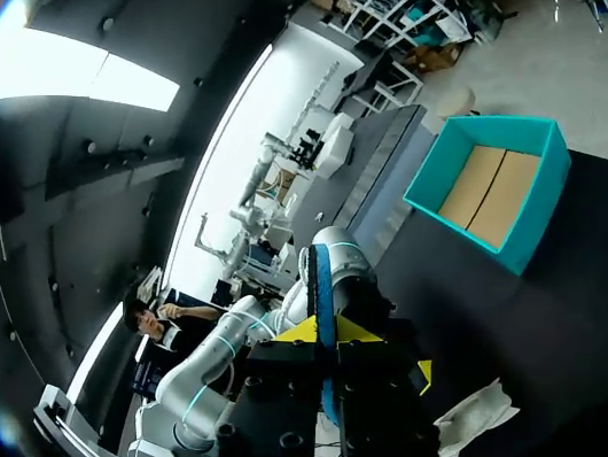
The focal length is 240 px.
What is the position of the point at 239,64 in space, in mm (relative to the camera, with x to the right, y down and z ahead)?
(-1347, -3148, 3789)

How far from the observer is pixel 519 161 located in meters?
0.410

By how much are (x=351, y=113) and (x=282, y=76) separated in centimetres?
157.0

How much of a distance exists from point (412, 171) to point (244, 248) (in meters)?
1.368

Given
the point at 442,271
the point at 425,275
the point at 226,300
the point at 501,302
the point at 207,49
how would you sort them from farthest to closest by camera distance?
the point at 226,300, the point at 207,49, the point at 425,275, the point at 442,271, the point at 501,302

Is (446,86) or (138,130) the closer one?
(446,86)

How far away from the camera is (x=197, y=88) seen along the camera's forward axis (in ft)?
12.518

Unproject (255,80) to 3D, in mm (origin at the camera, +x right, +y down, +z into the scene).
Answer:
(-1027, -2874, 4040)

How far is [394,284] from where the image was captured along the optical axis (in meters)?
0.724

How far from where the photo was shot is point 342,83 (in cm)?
411.9

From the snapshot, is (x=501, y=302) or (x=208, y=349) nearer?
(x=501, y=302)

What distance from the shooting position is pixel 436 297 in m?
0.536

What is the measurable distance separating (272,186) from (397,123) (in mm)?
3426

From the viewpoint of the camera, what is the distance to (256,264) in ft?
7.162

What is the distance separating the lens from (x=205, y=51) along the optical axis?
10.486ft

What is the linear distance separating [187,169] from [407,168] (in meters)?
4.473

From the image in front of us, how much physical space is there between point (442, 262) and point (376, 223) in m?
0.717

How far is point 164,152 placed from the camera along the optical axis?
12.870 ft

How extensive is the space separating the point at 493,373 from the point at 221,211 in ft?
16.699

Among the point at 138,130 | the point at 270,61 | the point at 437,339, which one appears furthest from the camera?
the point at 270,61

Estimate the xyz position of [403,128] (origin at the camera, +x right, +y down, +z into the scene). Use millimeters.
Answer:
(530, -551, 1152)

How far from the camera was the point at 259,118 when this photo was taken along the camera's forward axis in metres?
4.316

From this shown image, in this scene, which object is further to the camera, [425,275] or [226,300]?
[226,300]
